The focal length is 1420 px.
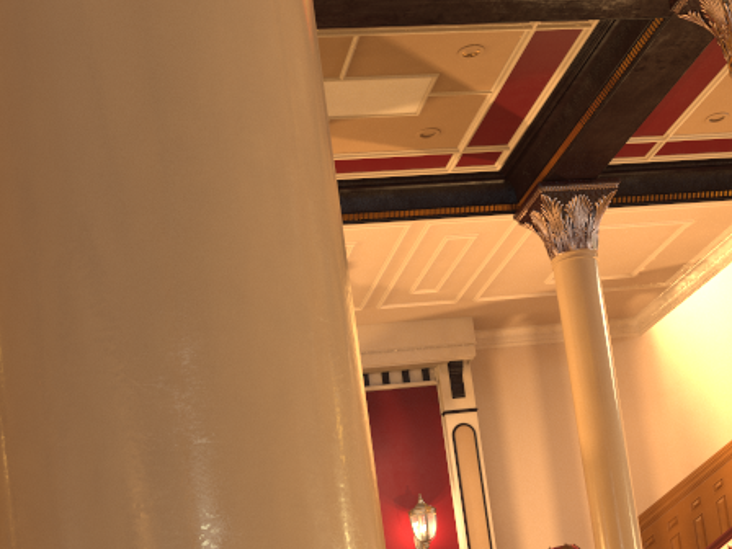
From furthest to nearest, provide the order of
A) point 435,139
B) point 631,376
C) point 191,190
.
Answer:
point 631,376, point 435,139, point 191,190

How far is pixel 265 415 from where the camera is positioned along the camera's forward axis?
3.79 ft

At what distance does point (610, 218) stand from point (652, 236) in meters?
0.85

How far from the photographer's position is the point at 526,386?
16252 millimetres

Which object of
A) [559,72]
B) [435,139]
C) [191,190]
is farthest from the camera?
[435,139]

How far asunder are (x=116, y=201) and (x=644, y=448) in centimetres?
1560

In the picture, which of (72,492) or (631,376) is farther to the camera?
(631,376)

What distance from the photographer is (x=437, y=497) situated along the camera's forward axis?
15.4 metres

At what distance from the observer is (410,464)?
15433mm

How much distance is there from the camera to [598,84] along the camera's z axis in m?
9.90

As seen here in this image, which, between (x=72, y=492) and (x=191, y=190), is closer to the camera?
(x=72, y=492)

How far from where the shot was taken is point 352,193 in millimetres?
11375

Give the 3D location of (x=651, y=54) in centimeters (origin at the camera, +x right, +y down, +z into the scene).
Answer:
(177, -134, 933)

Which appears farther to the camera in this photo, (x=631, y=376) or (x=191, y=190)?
(x=631, y=376)

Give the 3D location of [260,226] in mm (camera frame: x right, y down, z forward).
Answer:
(-88, -37, 1220)

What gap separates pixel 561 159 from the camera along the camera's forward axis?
35.3ft

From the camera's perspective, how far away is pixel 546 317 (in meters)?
16.2

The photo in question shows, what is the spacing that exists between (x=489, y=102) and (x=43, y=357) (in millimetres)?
9301

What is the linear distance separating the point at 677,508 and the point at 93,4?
15586 mm

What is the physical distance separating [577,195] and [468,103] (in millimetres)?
1335

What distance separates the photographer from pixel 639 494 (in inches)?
632

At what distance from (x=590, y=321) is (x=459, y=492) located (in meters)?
4.85

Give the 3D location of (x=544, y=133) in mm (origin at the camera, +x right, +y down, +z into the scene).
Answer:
(1303, -1004, 10837)
